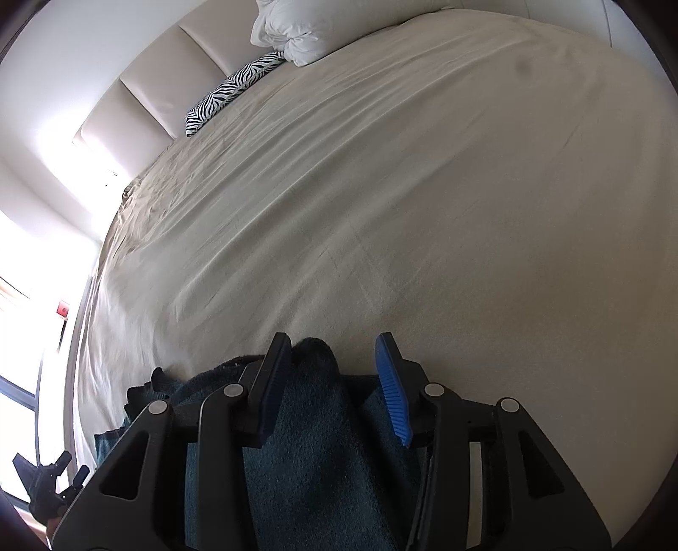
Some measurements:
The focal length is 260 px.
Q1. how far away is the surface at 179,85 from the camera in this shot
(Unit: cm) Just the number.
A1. 91.8

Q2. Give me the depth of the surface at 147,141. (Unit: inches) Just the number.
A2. 41.3

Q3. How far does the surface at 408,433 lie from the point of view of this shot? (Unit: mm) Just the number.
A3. 62

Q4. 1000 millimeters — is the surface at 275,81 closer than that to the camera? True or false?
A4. true

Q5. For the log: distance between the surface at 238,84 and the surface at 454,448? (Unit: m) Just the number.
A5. 1.255

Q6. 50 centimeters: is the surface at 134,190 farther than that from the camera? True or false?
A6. true

